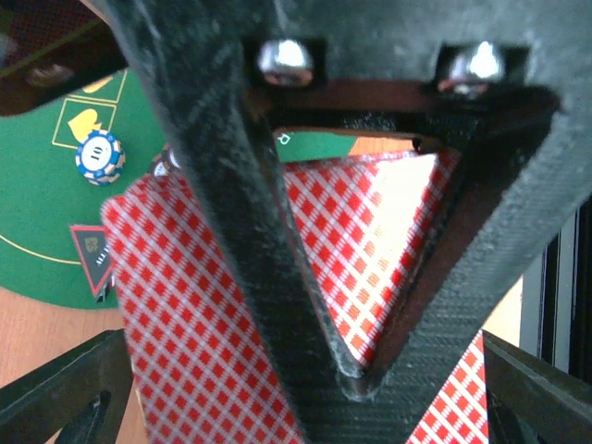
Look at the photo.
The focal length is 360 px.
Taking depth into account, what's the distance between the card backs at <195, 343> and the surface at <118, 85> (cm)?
About 30.8 centimeters
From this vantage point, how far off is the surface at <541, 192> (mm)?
About 43 millimeters
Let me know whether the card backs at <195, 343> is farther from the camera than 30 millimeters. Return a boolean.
True
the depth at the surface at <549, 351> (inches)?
About 9.1 inches
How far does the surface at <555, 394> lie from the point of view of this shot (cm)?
About 6.1 centimeters
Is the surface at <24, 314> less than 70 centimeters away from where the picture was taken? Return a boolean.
True
